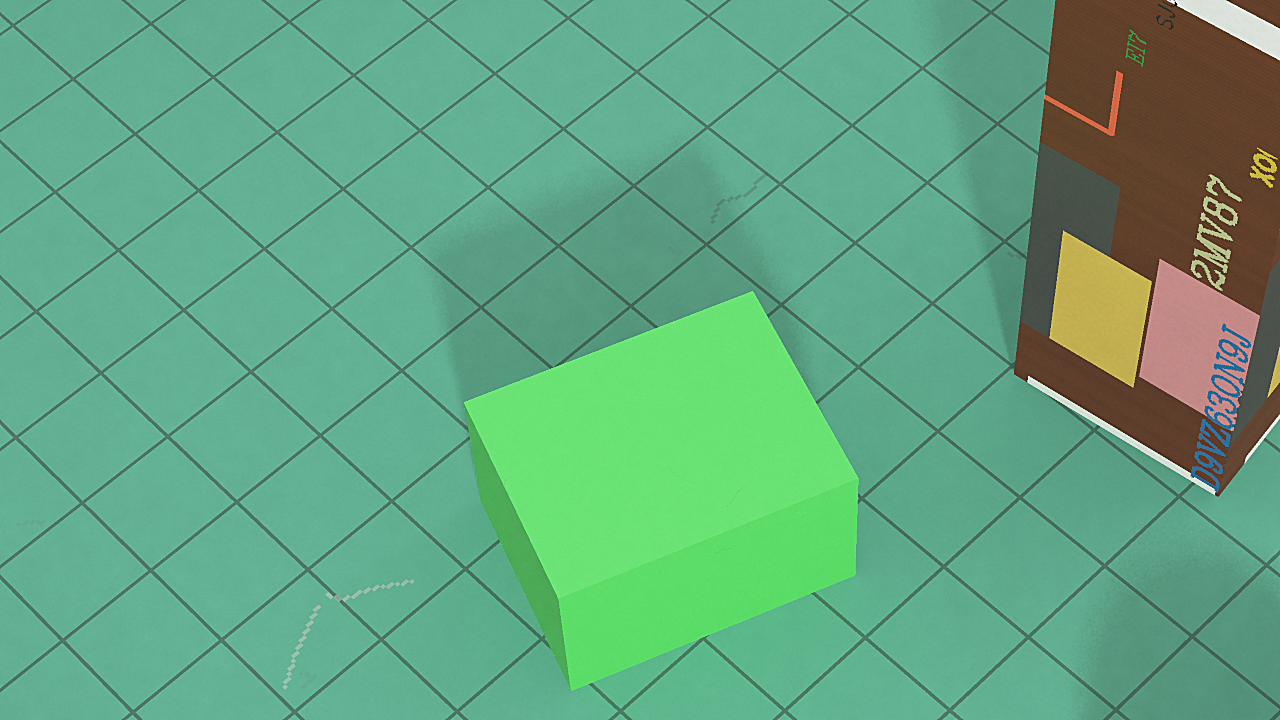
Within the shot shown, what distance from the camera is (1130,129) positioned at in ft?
1.240

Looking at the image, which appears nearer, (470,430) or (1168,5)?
(1168,5)

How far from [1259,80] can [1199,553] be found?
92 mm

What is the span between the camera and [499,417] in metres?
0.409

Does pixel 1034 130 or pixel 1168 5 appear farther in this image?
pixel 1034 130

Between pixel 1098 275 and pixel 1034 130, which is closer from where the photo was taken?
pixel 1098 275

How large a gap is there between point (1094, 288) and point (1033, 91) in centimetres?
6.9

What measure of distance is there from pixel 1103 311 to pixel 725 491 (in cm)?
5.9

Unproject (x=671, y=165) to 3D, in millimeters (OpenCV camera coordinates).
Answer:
(5, -30, 465)

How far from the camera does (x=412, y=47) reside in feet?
1.576

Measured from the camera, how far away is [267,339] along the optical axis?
0.450 meters

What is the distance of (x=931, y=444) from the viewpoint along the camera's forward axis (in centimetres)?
43.4

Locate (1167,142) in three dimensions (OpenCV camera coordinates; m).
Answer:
(0.067, -0.027, 0.375)

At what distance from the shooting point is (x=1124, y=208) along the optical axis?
39.1 cm

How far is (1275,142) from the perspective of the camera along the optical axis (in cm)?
36.1

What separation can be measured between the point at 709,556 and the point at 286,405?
0.078 meters

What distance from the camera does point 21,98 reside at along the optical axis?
478 mm

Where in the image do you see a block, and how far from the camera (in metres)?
[664, 488], 0.401 metres
